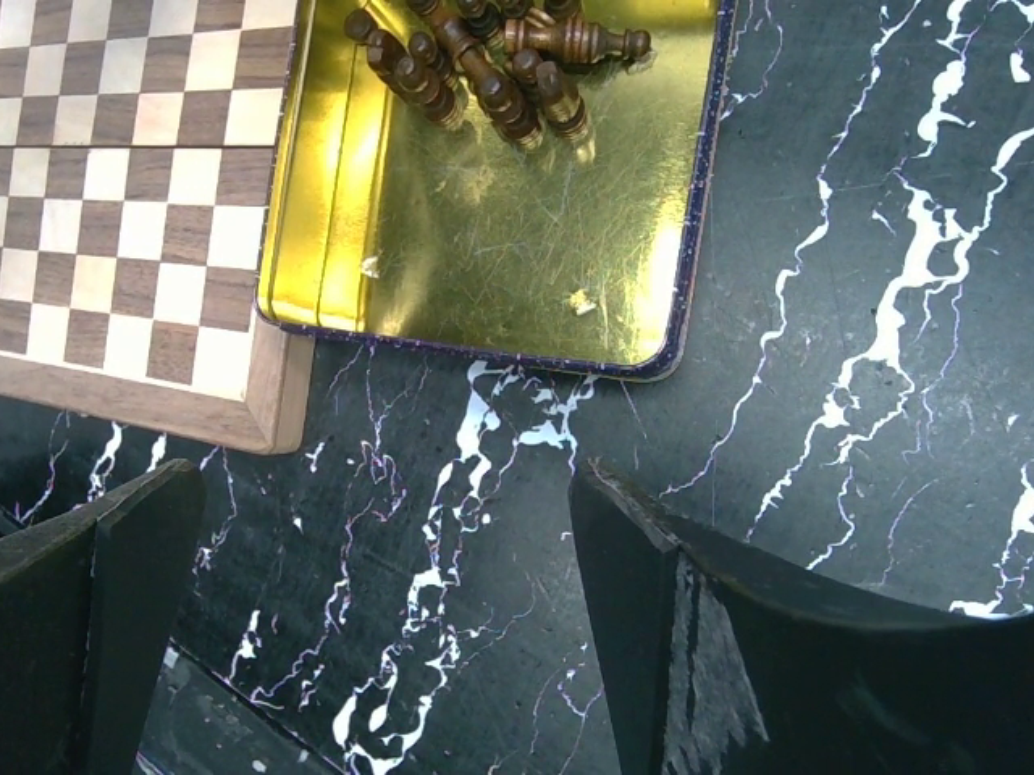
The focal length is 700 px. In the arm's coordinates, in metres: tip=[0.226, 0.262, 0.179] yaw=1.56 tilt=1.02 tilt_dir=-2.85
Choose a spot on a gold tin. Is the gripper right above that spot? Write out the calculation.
Gold tin: at (529, 249)
Where the gripper would land: (562, 461)
Gap right in the image ~ -0.010 m
Gap up in the image ~ 0.091 m
Image right, in the arm's axes = (cos(yaw), sin(yaw)) = (cos(1.56), sin(1.56)) = (0.011, 1.000)
Image up, in the arm's axes = (-sin(yaw), cos(yaw)) = (-1.000, 0.011)
Move = gap right * image right + gap up * image up = -0.010 * (0.011, 1.000) + 0.091 * (-1.000, 0.011) = (-0.091, -0.009) m
Target = tip + move = (0.226, 0.262) + (-0.091, -0.009) = (0.135, 0.253) m
Length of the move = sqrt((-0.091)**2 + (-0.009)**2) = 0.091 m
Lined up (within 0.02 m)? 0.091 >= 0.02, so no
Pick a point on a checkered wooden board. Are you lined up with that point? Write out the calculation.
Checkered wooden board: at (91, 234)
Where the gripper would land: (562, 461)
Gap right in the image ~ -0.245 m
Gap up in the image ~ 0.121 m
Image right, in the arm's axes = (cos(yaw), sin(yaw)) = (cos(1.56), sin(1.56)) = (0.011, 1.000)
Image up, in the arm's axes = (-sin(yaw), cos(yaw)) = (-1.000, 0.011)
Move = gap right * image right + gap up * image up = -0.245 * (0.011, 1.000) + 0.121 * (-1.000, 0.011) = (-0.124, -0.244) m
Target = tip + move = (0.226, 0.262) + (-0.124, -0.244) = (0.102, 0.018) m
Length of the move = sqrt((-0.124)**2 + (-0.244)**2) = 0.274 m
Lined up (within 0.02 m)? 0.274 >= 0.02, so no
